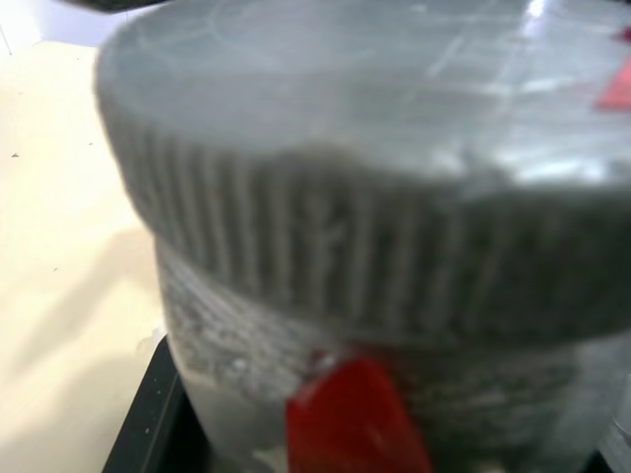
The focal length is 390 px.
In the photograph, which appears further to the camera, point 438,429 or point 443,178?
point 443,178

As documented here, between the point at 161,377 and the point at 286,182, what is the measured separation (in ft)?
0.204

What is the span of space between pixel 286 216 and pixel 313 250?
0.041 feet

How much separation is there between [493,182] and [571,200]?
0.065ft

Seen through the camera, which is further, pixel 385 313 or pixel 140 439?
pixel 385 313

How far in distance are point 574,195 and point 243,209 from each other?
9.0 centimetres

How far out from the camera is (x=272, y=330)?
0.224 ft

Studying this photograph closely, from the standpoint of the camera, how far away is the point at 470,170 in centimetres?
10.9

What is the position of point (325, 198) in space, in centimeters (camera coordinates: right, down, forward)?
(0.3, -1.1, 10.7)

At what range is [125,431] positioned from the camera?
0.237 ft

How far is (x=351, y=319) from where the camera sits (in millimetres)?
104

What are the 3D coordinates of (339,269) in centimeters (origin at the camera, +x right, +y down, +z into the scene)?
(0.6, 0.9, 10.7)

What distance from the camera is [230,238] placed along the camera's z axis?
0.383 feet

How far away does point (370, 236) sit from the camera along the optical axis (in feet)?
0.344

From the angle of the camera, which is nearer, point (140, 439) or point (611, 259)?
point (140, 439)

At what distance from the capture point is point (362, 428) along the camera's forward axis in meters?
0.046

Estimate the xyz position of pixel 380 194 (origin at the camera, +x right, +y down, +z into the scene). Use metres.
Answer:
(0.017, -0.012, 0.105)

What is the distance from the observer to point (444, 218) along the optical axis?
102 millimetres

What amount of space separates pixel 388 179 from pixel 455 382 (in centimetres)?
6.5

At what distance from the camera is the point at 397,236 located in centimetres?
10.4
